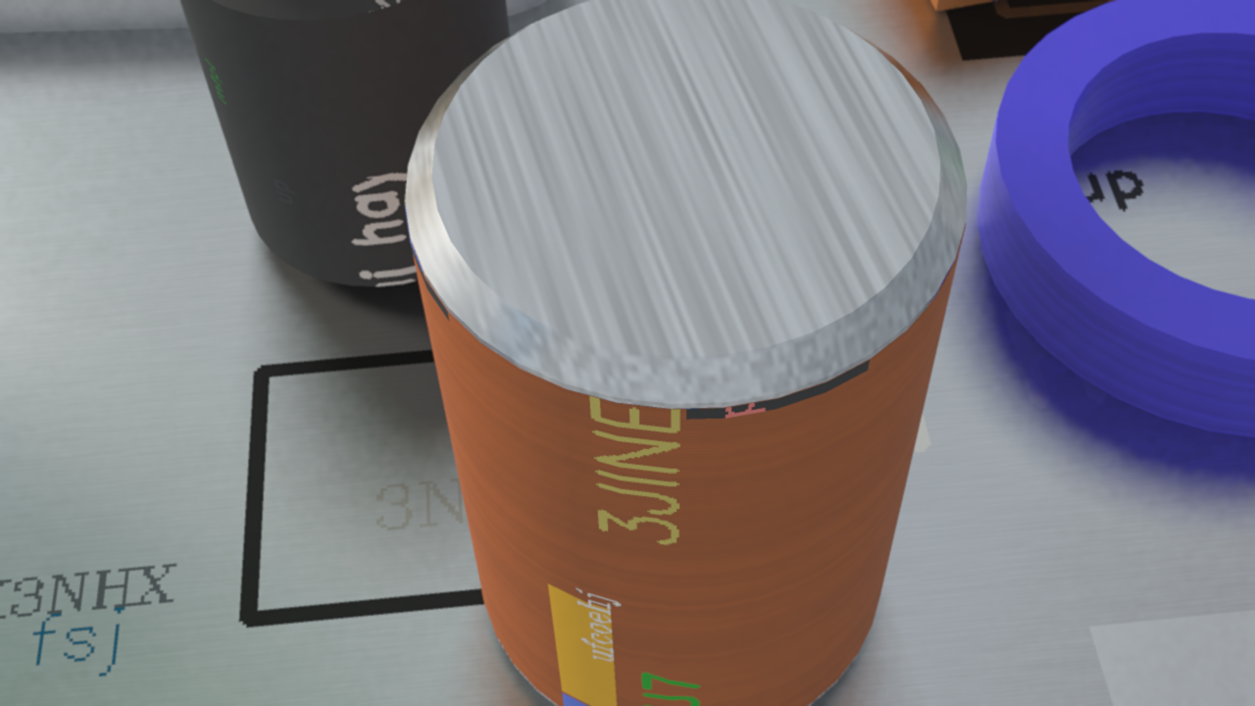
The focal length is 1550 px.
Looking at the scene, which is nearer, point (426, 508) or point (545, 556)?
point (545, 556)

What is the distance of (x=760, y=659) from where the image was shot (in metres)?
0.24

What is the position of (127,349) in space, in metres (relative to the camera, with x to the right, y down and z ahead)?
(-0.104, -0.001, 0.323)

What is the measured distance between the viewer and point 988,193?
32.7cm

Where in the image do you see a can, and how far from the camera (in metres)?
[684, 338], 0.183 metres

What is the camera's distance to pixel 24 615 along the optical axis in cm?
28.7

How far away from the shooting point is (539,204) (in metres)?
0.20

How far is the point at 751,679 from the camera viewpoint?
0.808 ft

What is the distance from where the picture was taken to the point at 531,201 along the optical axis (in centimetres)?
19.7

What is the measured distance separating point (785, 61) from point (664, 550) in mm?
69

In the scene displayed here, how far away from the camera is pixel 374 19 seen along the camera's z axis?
10.58 inches

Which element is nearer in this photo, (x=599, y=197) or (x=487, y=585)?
(x=599, y=197)

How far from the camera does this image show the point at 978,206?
1.114ft

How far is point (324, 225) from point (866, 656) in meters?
0.14

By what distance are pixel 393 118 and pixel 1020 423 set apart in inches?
5.35

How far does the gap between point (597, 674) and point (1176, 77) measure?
0.20 metres

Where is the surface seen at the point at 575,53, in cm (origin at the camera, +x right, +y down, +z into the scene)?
(-0.7, -4.1, 21.3)
